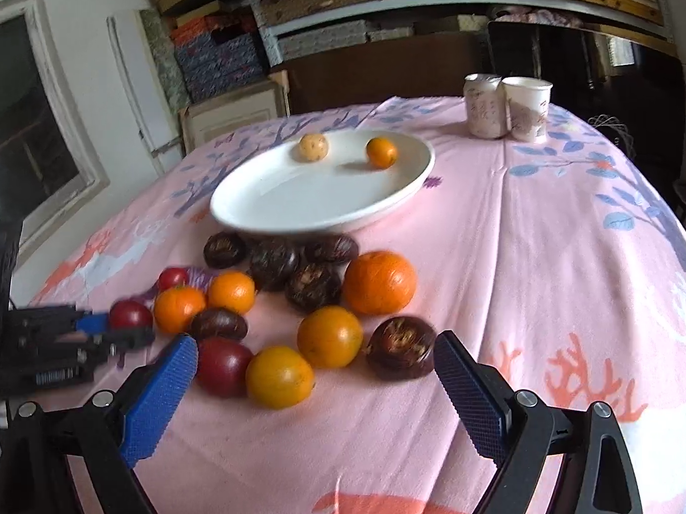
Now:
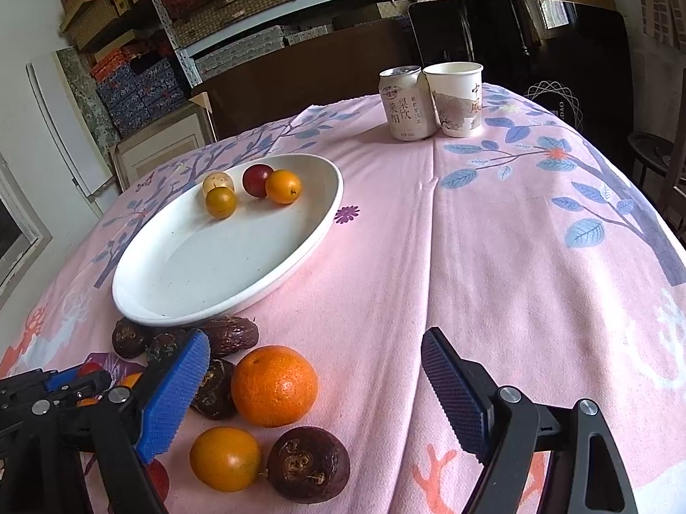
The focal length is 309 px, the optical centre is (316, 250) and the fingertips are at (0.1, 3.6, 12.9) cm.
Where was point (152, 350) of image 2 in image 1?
[258, 253]
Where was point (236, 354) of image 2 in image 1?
[342, 261]
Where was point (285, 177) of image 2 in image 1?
[385, 144]
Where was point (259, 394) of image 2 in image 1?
[375, 278]
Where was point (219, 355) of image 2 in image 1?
[328, 259]
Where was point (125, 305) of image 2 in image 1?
[227, 218]
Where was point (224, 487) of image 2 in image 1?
[329, 358]
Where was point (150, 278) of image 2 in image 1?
[248, 203]
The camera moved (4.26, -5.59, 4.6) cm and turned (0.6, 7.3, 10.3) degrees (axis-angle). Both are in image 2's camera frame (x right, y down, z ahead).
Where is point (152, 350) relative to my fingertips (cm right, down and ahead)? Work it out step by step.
Same point in image 1: (258, 253)
Lens distortion: too large to triangulate
Estimated depth: about 18.9 cm
Right of the camera: about -11.7 cm
Down from the camera: about 7.1 cm
From the fingertips = (right, down, depth) - fingertips = (-11.7, 7.1, 18.9) - (0.1, 3.6, 12.9) = (-11.8, 3.5, 6.0) cm
Between the fingers? no
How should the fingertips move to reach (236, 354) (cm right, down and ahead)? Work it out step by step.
Same point in image 1: (342, 261)
Lens distortion: small
With the camera's turn undone = (342, 261) rotated by (-0.6, -7.3, -10.3) degrees = (305, 263)
Disparity in y = 263 - 354 = -91 px
Pixels from centre = 263 - 250 = 13 px
Depth = (focal length * move down - pixels from centre * move ahead) / disparity = (309 * (-5.59) - 13 * 4.6) / (-91) = (-1727.31 - 59.8) / (-91) = -1787.11 / (-91) = 19.6 cm
Right of the camera: about -5.4 cm
Down from the camera: about 7.1 cm
From the fingertips = (right, down, depth) - fingertips = (-5.4, 7.1, 19.6) - (0.1, 3.6, 12.9) = (-5.5, 3.5, 6.7) cm
Between the fingers? no
